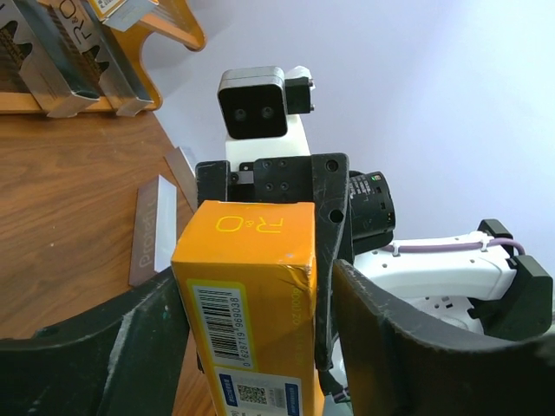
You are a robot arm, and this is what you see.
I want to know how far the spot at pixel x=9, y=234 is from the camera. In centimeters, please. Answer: 31 cm
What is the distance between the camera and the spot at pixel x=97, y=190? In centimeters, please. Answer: 44 cm
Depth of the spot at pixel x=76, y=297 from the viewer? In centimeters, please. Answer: 34 cm
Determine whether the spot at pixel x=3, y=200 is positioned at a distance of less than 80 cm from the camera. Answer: yes
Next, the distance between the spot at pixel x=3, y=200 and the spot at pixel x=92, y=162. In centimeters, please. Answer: 14 cm
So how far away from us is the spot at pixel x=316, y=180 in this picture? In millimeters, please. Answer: 201 mm
